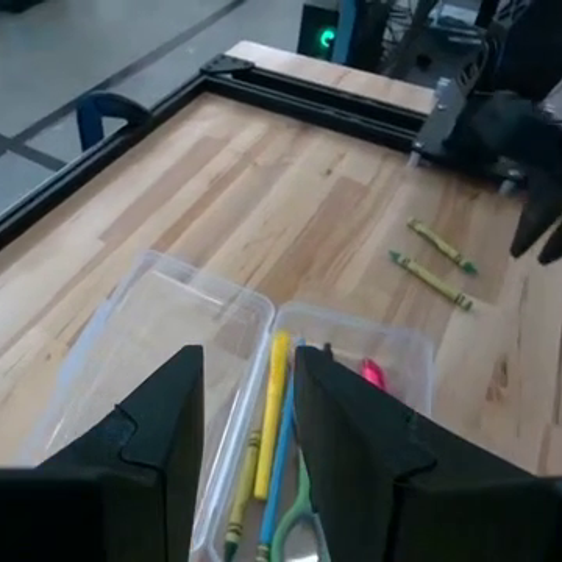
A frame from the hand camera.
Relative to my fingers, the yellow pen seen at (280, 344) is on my right.
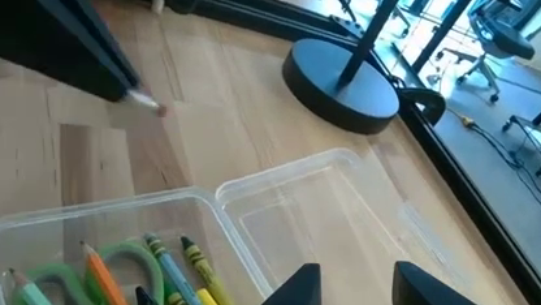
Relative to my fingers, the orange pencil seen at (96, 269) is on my left.
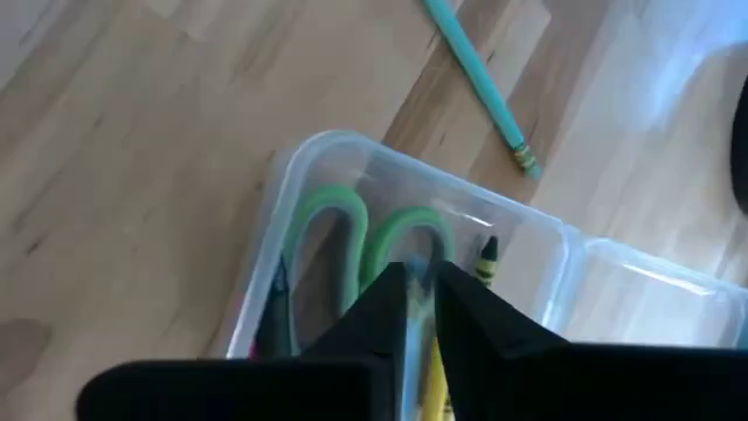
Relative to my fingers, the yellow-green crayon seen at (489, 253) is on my right.
